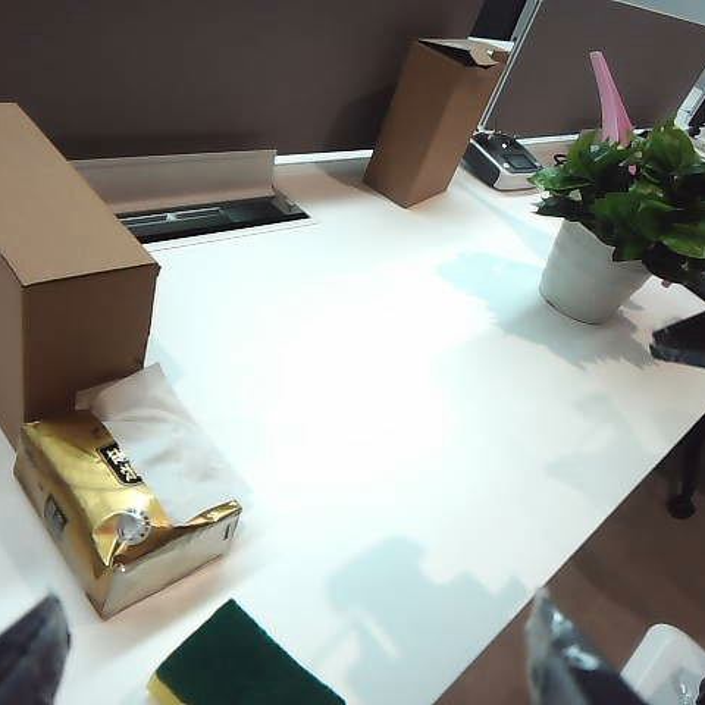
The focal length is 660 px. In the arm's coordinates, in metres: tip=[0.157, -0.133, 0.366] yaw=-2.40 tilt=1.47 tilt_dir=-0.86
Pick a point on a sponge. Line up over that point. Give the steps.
Sponge: at (238, 664)
Going straight down, the gripper lands: below the image
Error right in the image ≈ 0.018 m
Error up in the image ≈ 0.175 m
Image right, in the arm's axes = (cos(yaw), sin(yaw)) = (cos(-2.40), sin(-2.40)) = (-0.737, -0.675)
Image up, in the arm's axes = (-sin(yaw), cos(yaw)) = (0.675, -0.737)
Move = error right * image right + error up * image up = 0.018 * (-0.737, -0.675) + 0.175 * (0.675, -0.737) = (0.105, -0.141) m
New position = tip + move = (0.157, -0.133) + (0.105, -0.141) = (0.262, -0.274) m
Distance to move = sqrt(0.105^2 + (-0.141)^2) = 0.176 m
Already lined up (within 0.02 m)? 0.176 >= 0.02, so no
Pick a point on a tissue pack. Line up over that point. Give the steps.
Tissue pack: at (121, 500)
Going straight down, the gripper lands: below the image
Error right in the image ≈ -0.079 m
Error up in the image ≈ 0.246 m
Image right, in the arm's axes = (cos(yaw), sin(yaw)) = (cos(-2.40), sin(-2.40)) = (-0.737, -0.675)
Image up, in the arm's axes = (-sin(yaw), cos(yaw)) = (0.675, -0.737)
Move = error right * image right + error up * image up = -0.079 * (-0.737, -0.675) + 0.246 * (0.675, -0.737) = (0.224, -0.128) m
New position = tip + move = (0.157, -0.133) + (0.224, -0.128) = (0.381, -0.261) m
Distance to move = sqrt(0.224^2 + (-0.128)^2) = 0.258 m
Already lined up (within 0.02 m)? 0.258 >= 0.02, so no
